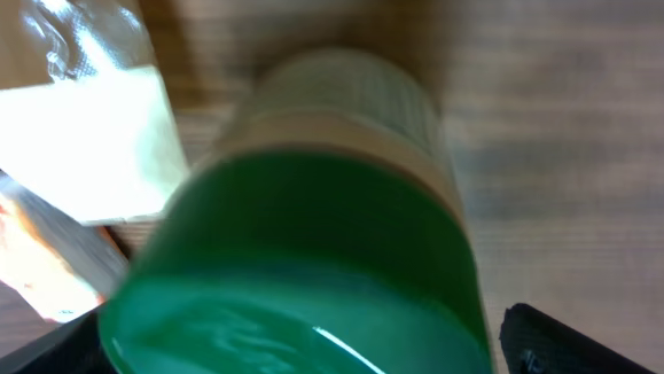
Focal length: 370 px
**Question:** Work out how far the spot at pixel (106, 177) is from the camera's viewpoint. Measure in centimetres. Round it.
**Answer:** 11

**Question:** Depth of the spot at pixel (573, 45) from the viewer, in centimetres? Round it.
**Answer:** 10

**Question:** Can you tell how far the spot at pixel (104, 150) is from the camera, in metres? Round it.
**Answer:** 0.11

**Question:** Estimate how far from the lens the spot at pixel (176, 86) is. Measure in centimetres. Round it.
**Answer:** 13

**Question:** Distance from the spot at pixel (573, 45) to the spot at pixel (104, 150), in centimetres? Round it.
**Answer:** 14

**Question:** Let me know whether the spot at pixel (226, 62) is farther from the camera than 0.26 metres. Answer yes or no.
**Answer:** No

